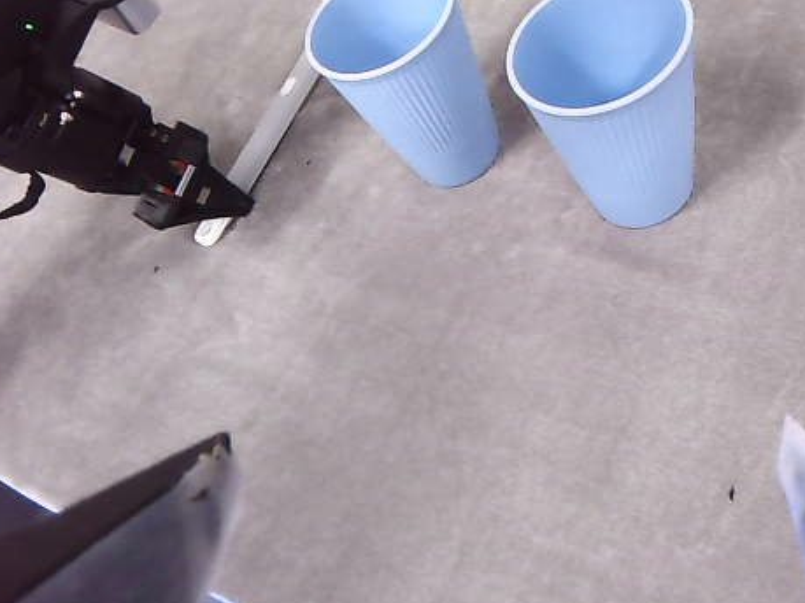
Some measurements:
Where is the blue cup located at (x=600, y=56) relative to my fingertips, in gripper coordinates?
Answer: 41 mm right, 45 mm up, 293 mm forward.
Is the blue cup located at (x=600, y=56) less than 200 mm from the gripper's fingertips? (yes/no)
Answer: No.
